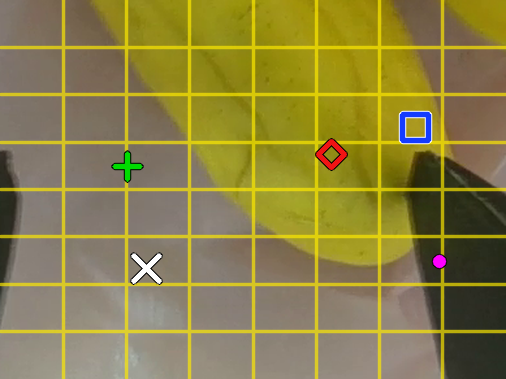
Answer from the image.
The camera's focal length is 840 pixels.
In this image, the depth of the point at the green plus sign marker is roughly 191 millimeters.
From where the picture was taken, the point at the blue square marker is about 154 millimeters away.
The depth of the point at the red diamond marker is 148 millimeters.
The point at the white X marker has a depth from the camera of 200 millimeters.
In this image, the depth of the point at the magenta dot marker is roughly 139 millimeters.
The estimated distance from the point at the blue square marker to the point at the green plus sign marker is 69 millimeters.
